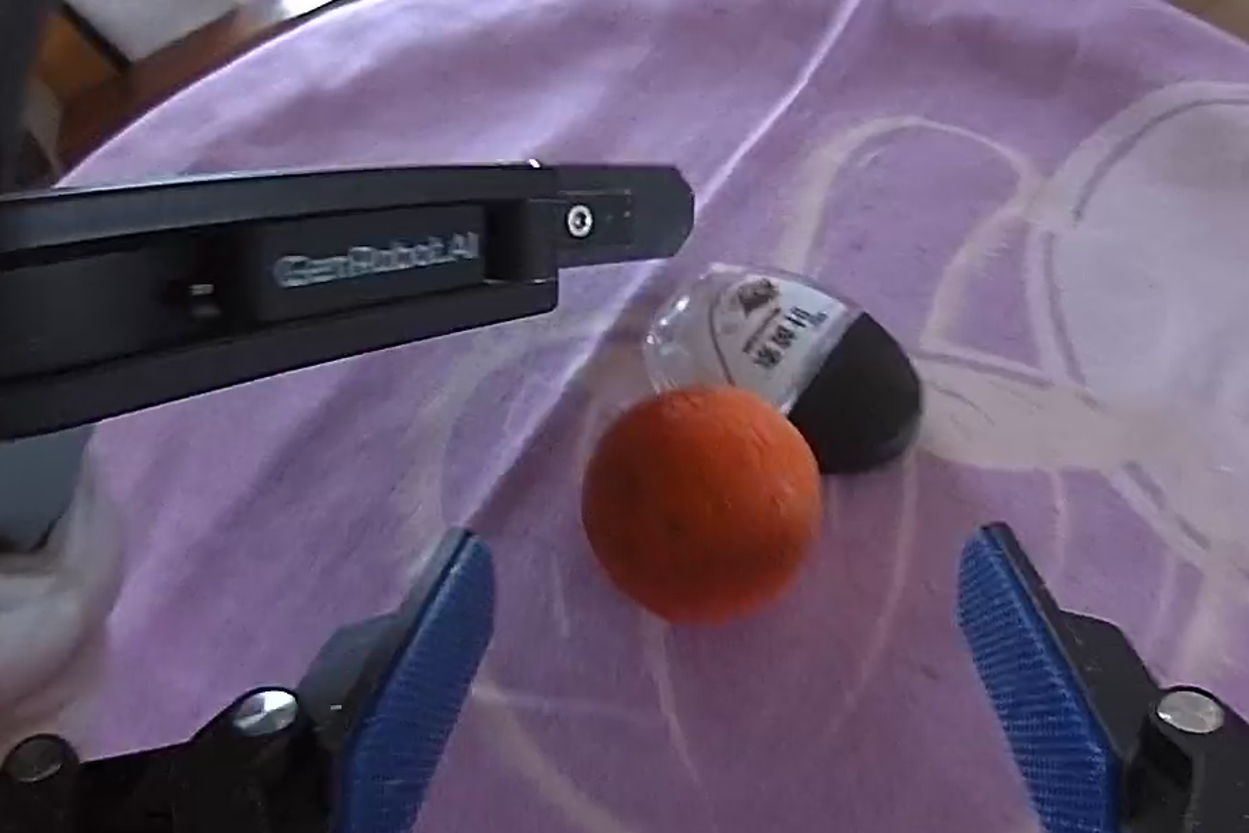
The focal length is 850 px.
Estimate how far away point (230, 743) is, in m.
0.066
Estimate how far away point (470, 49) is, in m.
0.261
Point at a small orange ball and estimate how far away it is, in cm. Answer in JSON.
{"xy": [700, 489], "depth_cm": 12.8}
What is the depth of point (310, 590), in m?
0.148
